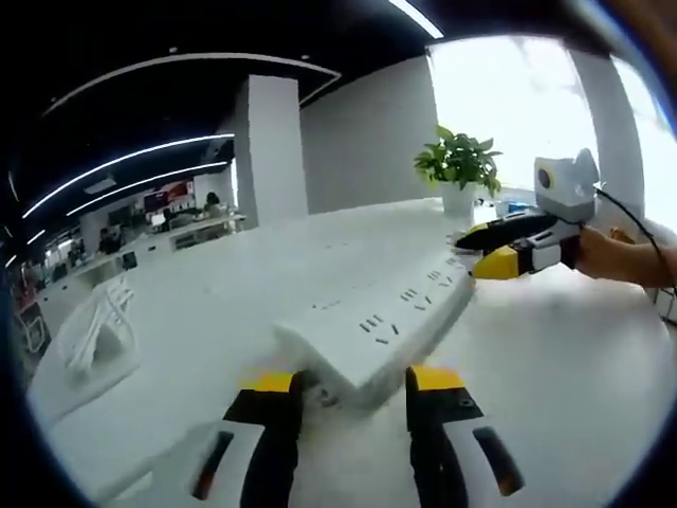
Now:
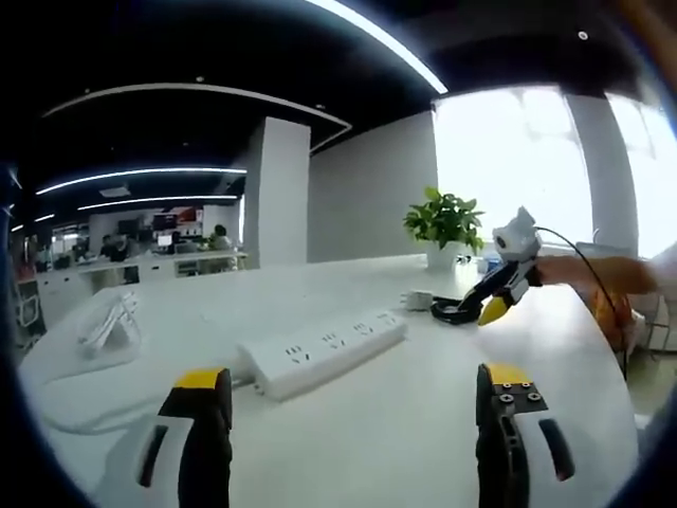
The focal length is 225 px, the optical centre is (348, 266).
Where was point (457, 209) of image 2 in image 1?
[473, 149]
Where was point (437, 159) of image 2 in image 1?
[436, 103]
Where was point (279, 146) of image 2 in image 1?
[266, 104]
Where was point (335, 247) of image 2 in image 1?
[335, 198]
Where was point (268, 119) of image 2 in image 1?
[251, 77]
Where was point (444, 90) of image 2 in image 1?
[440, 35]
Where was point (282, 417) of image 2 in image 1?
[389, 437]
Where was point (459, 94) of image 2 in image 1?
[456, 39]
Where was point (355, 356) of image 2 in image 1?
[442, 316]
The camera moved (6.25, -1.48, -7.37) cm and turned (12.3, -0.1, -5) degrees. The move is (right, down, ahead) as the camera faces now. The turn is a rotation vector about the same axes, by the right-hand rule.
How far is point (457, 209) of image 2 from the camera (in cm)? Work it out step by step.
In image 1: (473, 149)
Lens distortion: too large to triangulate
Estimated depth ≈ 83.6 cm
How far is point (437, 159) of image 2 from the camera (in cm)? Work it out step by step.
In image 1: (436, 103)
Lens distortion: too large to triangulate
Estimated depth ≈ 210.8 cm
